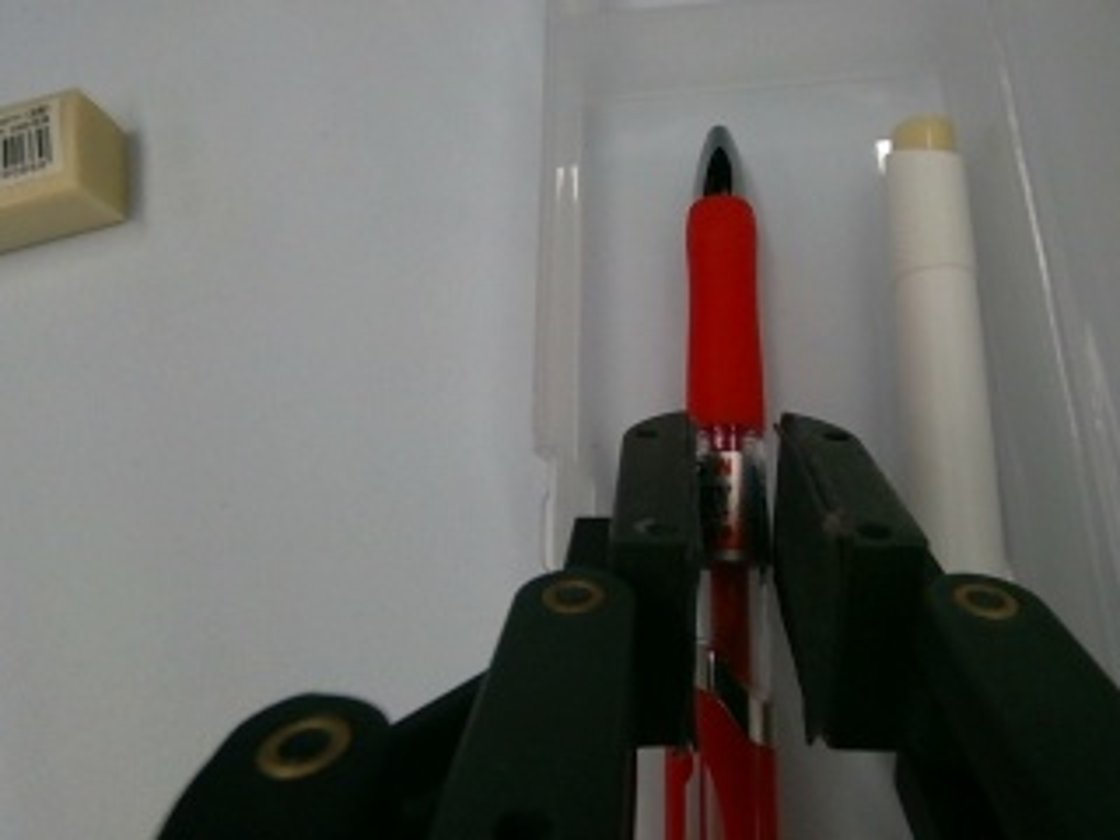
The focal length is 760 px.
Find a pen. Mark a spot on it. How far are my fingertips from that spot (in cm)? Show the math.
Where the fingertips would meet: at (717, 464), depth ≈ 11.2 cm
Pen: at (950, 488), depth ≈ 10.4 cm
Ahead = object depth − fingertip depth = 10.4 − 11.2 = -0.8 cm
Right of the fingertips ≈ 3.1 cm
Down from the fingertips ≈ 0.3 cm
Straight-line distance = √(ahead² + right² + down²) = √((-0.8)² + 3.1² + 0.3²) = 3.2 cm
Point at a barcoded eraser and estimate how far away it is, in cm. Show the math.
Position in the image: (22, 166)
Opposite edges: (1, 111), (35, 243)
Span in the image = √((35 − 1)² + (243 − 111)²) = 136 px
Actual span ≈ 2.4 cm
Distance = focal length × actual span ÷ span in the image = 760 × 2.4 ÷ 136 = 13.4 cm
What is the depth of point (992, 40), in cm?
14.0
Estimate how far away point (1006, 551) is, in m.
0.104
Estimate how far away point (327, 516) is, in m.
0.124
